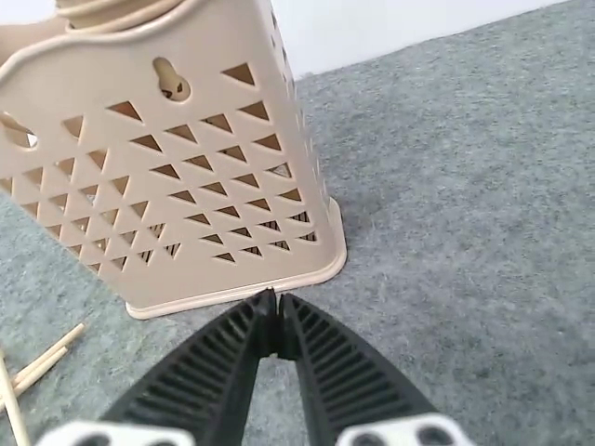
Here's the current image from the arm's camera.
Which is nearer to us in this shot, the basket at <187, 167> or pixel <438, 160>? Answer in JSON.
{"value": "basket at <187, 167>"}
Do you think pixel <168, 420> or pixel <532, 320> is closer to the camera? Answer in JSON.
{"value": "pixel <168, 420>"}
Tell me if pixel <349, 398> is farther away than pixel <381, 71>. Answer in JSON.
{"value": false}
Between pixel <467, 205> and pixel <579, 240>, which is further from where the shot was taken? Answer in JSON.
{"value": "pixel <467, 205>"}
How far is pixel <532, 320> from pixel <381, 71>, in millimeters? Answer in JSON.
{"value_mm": 265}
